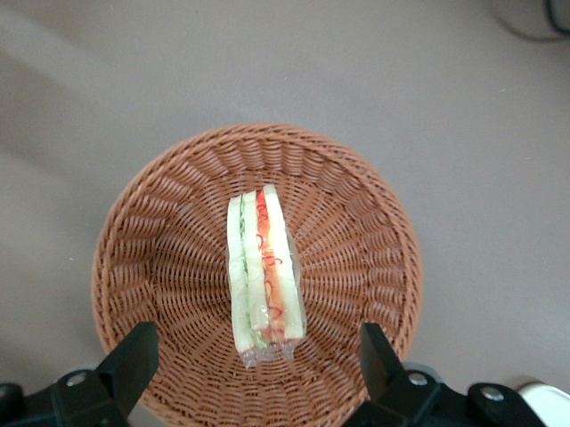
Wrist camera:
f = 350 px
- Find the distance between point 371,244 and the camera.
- 345 millimetres
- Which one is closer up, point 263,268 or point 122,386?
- Point 122,386
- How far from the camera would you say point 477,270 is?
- 378 millimetres
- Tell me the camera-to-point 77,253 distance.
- 349 millimetres
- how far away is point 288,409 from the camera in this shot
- 332 millimetres
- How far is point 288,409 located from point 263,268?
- 168 millimetres
